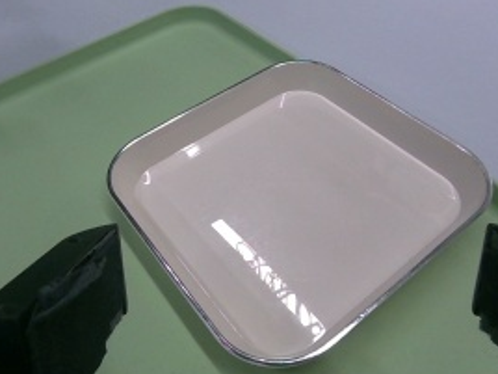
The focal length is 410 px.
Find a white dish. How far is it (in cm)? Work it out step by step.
Pixel: (294, 194)
Endpoints: (180, 288), (391, 105)
Size in the image = √((391 - 180)² + (288 - 105)²) = 279 px
True size ≈ 15.2 cm
Distance = focal length · true size / size in the image = 410 · 15.2 / 279 = 22.3 cm
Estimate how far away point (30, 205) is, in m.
0.227
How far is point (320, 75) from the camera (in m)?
0.254
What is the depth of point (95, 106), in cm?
27.4
